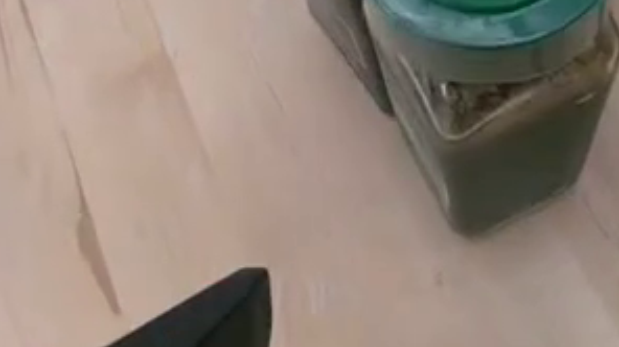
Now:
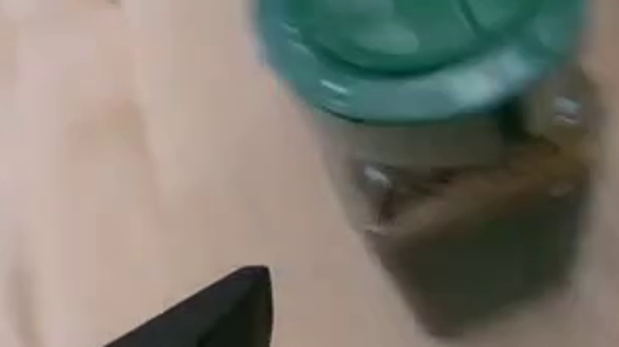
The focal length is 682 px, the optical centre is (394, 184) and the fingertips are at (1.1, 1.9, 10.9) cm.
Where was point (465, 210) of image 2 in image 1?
[516, 117]
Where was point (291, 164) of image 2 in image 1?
[313, 95]
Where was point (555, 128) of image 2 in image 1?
[586, 50]
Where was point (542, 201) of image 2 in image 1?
[572, 107]
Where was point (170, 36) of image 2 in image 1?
out of view
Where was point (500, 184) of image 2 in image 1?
[544, 96]
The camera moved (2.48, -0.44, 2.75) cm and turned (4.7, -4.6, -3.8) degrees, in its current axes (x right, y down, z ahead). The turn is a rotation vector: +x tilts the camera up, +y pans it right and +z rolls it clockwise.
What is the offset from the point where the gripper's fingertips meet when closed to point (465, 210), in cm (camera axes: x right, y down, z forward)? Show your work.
Match in image 1: (516, 117)
Lens distortion: small
With the camera's turn undone = (516, 117) rotated by (-4.7, 4.6, 3.8) degrees = (575, 183)
Disparity in x = 575 - 465 = 110 px
Pixels from centre = 575 - 394 = 181 px
Depth = (focal length * move right - pixels from centre * move ahead) / disparity = (682 * 2.48 - 181 * 2.75) / 110 = (1691.36 - 497.75) / 110 = 1193.61 / 110 = 10.9 cm
Right of the camera = (x - centre x) * depth / focal length = (465 - 394) * 10.9 / 682 = 1.1 cm
Down from the camera = (y - centre y) * depth / focal length = (210 - 184) * 10.9 / 682 = 0.4 cm
Offset = (right, down, depth) - fingertips = (1.1, 0.4, 10.9) - (1.1, 1.9, 10.9) = (0.0, -1.5, 0.0) cm
If I closed now, would that point be between the fingertips? maybe
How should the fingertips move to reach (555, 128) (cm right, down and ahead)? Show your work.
Match in image 1: (586, 50)
Lens distortion: small
With the camera's turn undone = (586, 50) rotated by (-4.7, 4.6, 3.8) degrees = (651, 119)
Disparity in x = 651 - 555 = 96 px
Pixels from centre = 651 - 394 = 257 px
Depth = (focal length * move right - pixels from centre * move ahead) / disparity = (682 * 2.48 - 257 * 2.75) / 96 = (1691.36 - 706.75) / 96 = 984.61 / 96 = 10.3 cm
Right of the camera = (x - centre x) * depth / focal length = (555 - 394) * 10.3 / 682 = 2.4 cm
Down from the camera = (y - centre y) * depth / focal length = (128 - 184) * 10.3 / 682 = -0.8 cm
Offset = (right, down, depth) - fingertips = (2.4, -0.8, 10.3) - (1.1, 1.9, 10.9) = (1.3, -2.7, -0.6) cm
If I closed now, would that point be between the fingertips? no
